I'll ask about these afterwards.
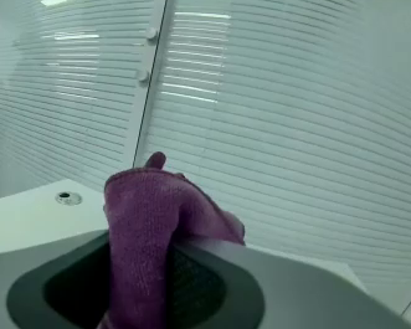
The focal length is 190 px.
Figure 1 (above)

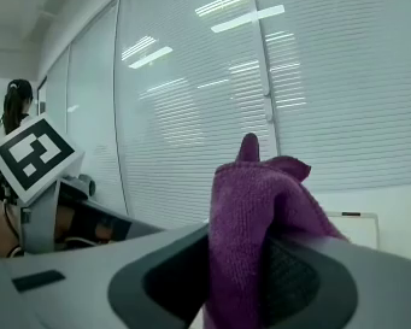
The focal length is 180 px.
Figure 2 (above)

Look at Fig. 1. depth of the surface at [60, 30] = 0.395 m
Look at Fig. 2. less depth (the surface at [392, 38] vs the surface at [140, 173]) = the surface at [392, 38]
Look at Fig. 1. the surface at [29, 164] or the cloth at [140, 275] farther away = the surface at [29, 164]
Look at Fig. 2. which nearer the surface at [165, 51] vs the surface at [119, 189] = the surface at [165, 51]
